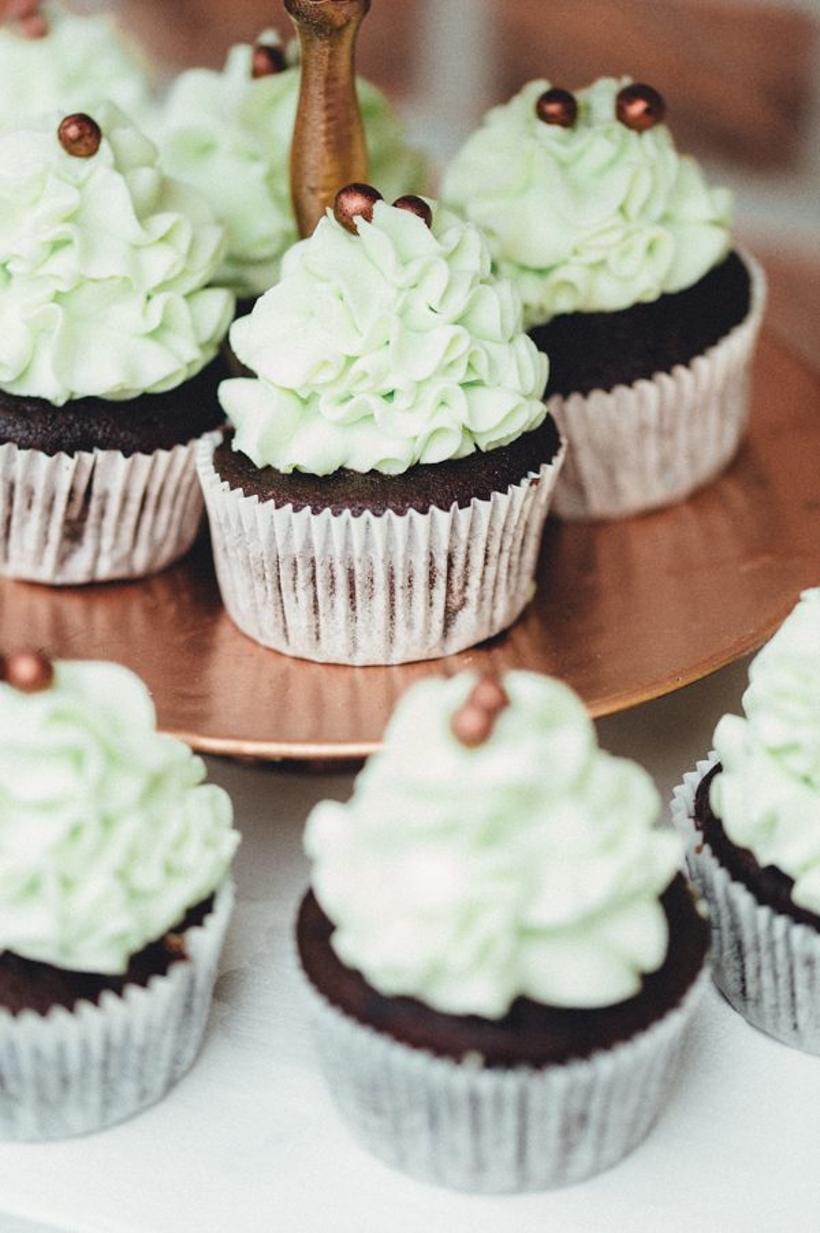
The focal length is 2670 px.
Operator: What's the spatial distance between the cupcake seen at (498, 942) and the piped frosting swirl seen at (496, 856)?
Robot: 1.4 cm
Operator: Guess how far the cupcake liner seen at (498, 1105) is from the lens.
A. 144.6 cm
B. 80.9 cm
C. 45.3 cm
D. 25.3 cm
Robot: C.
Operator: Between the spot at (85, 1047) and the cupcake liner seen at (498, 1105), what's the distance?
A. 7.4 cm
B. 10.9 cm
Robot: A.
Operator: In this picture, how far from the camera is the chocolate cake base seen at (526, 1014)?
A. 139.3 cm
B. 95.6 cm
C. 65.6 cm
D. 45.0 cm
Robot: D.
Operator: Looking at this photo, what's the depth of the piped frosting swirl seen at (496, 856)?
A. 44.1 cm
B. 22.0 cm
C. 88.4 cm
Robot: A.
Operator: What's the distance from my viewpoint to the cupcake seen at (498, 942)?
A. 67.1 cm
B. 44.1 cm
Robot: B.
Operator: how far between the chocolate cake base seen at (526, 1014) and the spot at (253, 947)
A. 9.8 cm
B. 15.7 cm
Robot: A.
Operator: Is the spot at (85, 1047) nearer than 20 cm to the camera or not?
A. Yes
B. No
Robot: B.
